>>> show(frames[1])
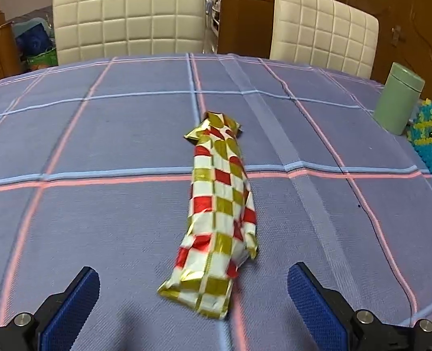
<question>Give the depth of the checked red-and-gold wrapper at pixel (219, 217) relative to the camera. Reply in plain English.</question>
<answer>The checked red-and-gold wrapper at pixel (219, 217) appears at a camera distance of 14.1cm.</answer>
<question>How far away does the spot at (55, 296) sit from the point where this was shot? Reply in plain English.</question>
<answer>From the viewpoint of this photo, the spot at (55, 296) is 7.3cm away.</answer>
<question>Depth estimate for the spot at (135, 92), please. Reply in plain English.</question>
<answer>The spot at (135, 92) sits 32.3cm from the camera.</answer>
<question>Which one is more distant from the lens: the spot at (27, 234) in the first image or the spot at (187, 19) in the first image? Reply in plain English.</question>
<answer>Comparing how far the spot at (27, 234) in the first image and the spot at (187, 19) in the first image are from the camera, the farther is the spot at (187, 19) in the first image.</answer>
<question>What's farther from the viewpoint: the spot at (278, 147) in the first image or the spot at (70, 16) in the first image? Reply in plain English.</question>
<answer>Of the pair the spot at (278, 147) in the first image and the spot at (70, 16) in the first image, the one farther out is the spot at (70, 16) in the first image.</answer>
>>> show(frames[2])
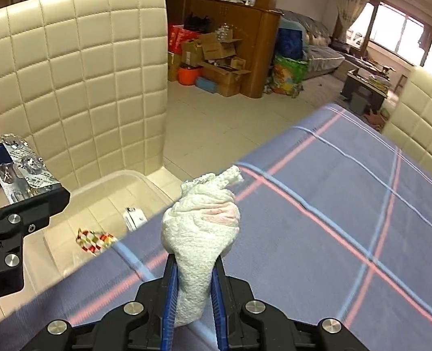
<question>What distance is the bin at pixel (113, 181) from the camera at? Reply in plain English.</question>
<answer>The range from the camera to the bin at pixel (113, 181) is 44.9cm.</answer>
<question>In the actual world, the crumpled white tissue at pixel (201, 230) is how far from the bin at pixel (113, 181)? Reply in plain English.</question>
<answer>The crumpled white tissue at pixel (201, 230) and the bin at pixel (113, 181) sit about 38.8cm from each other.</answer>
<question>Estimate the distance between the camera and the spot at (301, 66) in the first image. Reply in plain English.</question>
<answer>Measured from the camera, the spot at (301, 66) in the first image is 49.7cm away.</answer>
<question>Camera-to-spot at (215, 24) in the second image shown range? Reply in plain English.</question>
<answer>The z-distance from the camera to the spot at (215, 24) in the second image shown is 206.9cm.</answer>
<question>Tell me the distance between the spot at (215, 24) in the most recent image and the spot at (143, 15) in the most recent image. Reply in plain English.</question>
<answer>The vector from the spot at (215, 24) in the most recent image to the spot at (143, 15) in the most recent image has a length of 201.3cm.</answer>
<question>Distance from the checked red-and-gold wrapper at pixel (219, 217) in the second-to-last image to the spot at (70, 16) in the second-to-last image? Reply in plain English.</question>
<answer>The actual distance between the spot at (70, 16) in the second-to-last image and the checked red-and-gold wrapper at pixel (219, 217) in the second-to-last image is close to 64.3cm.</answer>
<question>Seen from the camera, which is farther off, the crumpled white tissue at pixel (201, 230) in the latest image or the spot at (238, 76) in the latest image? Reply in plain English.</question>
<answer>Seen from the camera, of the crumpled white tissue at pixel (201, 230) in the latest image and the spot at (238, 76) in the latest image the further one is the spot at (238, 76) in the latest image.</answer>
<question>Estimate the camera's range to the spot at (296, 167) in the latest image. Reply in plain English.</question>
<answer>Looking through the camera, the spot at (296, 167) in the latest image is about 30.6cm away.</answer>
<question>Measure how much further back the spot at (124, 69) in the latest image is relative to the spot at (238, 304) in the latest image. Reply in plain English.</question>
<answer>Along the optical axis, the spot at (124, 69) in the latest image is offset behind the spot at (238, 304) in the latest image by 36.7cm.</answer>
